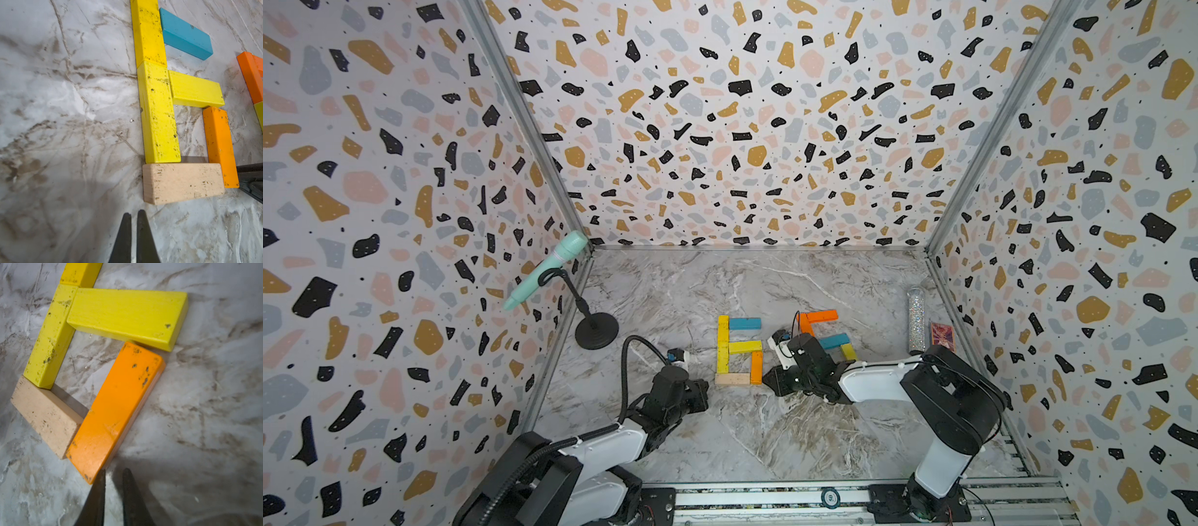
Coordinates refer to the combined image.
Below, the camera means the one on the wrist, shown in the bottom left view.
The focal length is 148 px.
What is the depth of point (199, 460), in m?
0.08
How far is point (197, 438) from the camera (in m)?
0.08
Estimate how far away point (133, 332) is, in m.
0.09
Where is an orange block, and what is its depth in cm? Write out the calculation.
Position in the image: (117, 409)
Endpoints: (79, 472), (148, 350)
Size in the image = sqrt((148 - 79)**2 + (472 - 350)**2) = 140 px
Physical size ~ 8.5 cm
Depth = focal length * physical size / size in the image = 148 * 8.5 / 140 = 9.0 cm
